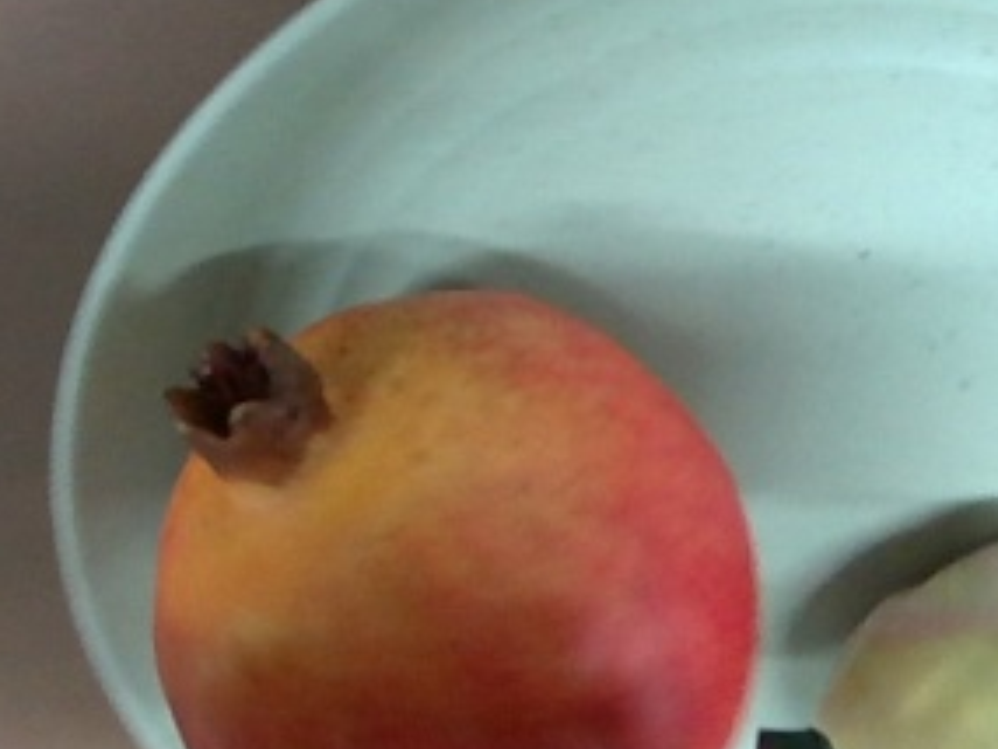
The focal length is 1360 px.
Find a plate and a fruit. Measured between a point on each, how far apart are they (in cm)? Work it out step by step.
Plate: pixel (894, 92), depth ≈ 17.0 cm
Fruit: pixel (460, 600), depth ≈ 13.9 cm
Difference across the image ≈ 7.8 cm
Depth difference = 17.0 - 13.9 = 3.1 cm
Straight-line distance = √(difference across the image² + depth difference²) = √(7.8² + 3.1²) = 8.4 cm
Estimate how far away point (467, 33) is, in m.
0.166
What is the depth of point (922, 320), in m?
0.187
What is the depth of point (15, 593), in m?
0.241
